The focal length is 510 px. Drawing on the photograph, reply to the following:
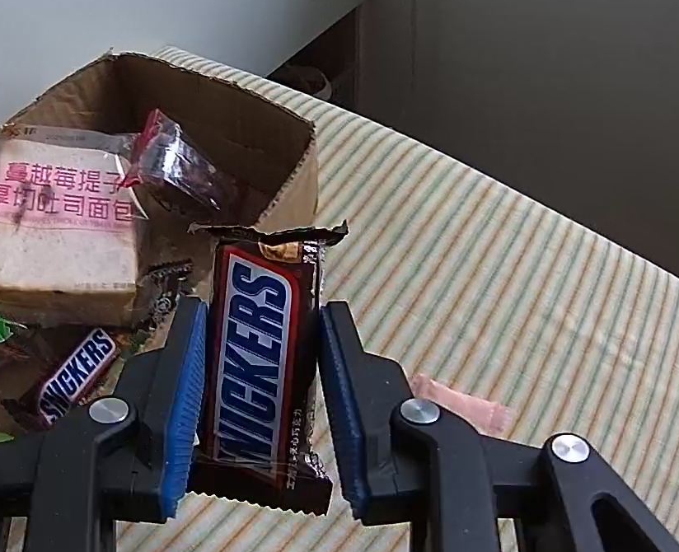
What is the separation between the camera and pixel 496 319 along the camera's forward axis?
253 millimetres

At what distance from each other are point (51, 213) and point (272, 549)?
0.181 m

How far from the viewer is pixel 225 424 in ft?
0.371

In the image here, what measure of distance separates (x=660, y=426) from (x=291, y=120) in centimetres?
25.2

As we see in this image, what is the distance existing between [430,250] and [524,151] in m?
0.502

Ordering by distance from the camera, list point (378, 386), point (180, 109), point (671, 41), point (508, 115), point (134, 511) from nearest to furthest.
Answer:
point (134, 511)
point (378, 386)
point (180, 109)
point (671, 41)
point (508, 115)

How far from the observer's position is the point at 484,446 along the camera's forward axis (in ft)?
0.266

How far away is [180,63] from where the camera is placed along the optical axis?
0.358 meters

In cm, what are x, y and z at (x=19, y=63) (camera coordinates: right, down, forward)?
(-22.4, -14.4, 28.3)

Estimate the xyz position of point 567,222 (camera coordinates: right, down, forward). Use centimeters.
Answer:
(14.0, -2.7, 28.7)

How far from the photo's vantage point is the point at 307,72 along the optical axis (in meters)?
0.716

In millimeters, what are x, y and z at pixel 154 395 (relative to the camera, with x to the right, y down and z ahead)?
(-32, 22, 86)

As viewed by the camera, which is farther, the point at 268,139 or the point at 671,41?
the point at 671,41

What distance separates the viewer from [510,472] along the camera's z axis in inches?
3.16

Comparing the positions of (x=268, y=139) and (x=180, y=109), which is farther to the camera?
(x=180, y=109)

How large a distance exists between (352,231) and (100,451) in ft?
0.725

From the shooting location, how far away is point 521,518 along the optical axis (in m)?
0.079

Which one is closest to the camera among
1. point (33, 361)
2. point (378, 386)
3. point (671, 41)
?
point (378, 386)

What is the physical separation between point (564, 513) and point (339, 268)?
8.17 inches

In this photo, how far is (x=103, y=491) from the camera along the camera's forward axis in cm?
6.6

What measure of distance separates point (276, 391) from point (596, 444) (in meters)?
0.183

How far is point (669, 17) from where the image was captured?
0.434 metres

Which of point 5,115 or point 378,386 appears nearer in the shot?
point 378,386
